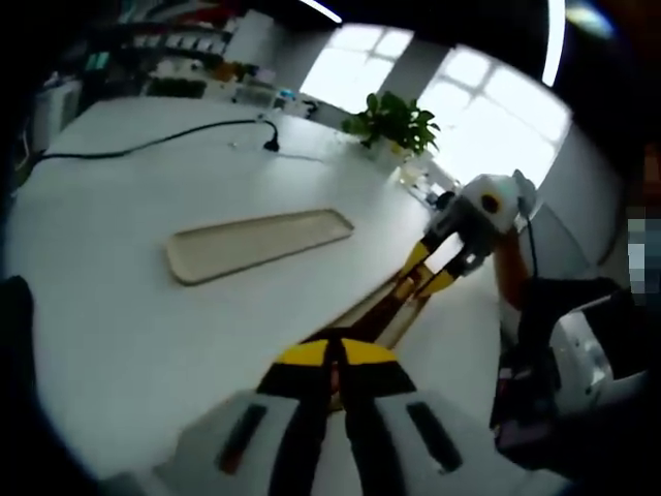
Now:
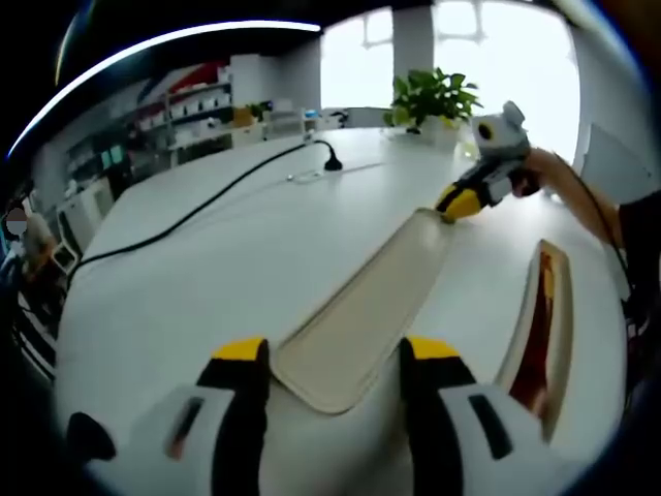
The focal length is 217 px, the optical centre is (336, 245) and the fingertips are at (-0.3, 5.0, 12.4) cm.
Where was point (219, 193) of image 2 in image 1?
[171, 136]
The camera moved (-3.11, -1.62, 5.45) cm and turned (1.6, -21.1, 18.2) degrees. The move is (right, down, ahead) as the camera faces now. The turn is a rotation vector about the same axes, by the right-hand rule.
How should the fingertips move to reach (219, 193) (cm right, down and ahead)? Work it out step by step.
In image 1: (171, 136)
Lens distortion: too large to triangulate
Depth ≈ 26.5 cm
Right of the camera ≈ -16.4 cm
Down from the camera ≈ -7.2 cm
Offset = (right, down, depth) - fingertips = (-16.4, -7.2, 26.5) - (-0.3, 5.0, 12.4) = (-16.1, -12.2, 14.1) cm
Between the fingers? no
